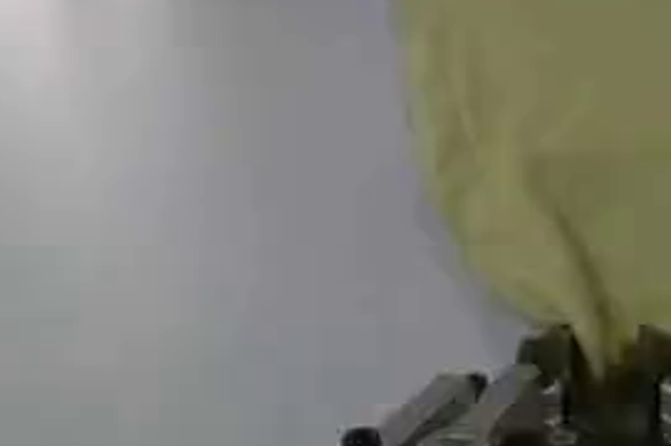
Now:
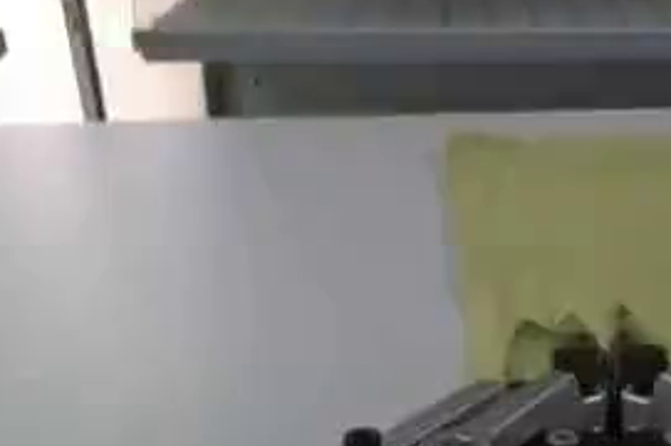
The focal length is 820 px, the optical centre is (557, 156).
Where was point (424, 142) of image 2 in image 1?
out of view
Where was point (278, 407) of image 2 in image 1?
[253, 100]
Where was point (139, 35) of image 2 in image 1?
out of view
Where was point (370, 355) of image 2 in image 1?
[325, 70]
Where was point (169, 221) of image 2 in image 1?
out of view
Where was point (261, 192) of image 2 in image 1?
out of view
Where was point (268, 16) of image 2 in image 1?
out of view
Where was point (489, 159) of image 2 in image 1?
out of view
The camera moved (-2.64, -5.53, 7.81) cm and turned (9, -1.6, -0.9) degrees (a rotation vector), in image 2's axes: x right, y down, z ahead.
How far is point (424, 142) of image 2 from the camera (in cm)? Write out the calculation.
Match in image 1: out of view, so can't triangulate
Depth by eye ≈ 49.0 cm
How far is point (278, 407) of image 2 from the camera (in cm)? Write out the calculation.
Match in image 1: (253, 100)
Lens distortion: small
Corrected for the turn = (253, 100) rotated by (-9, 1.6, 0.9) degrees = (278, 224)
Disparity in y = 224 − 407 = -183 px
Pixels from centre = 224 − 156 = 68 px
Depth = (focal length × move down − pixels from centre × move ahead) / disparity = (820 × (-5.53) − 68 × 7.81) / (-183) = (-4534.6 − 531.08) / (-183) = -5065.68 / (-183) = 27.7 cm
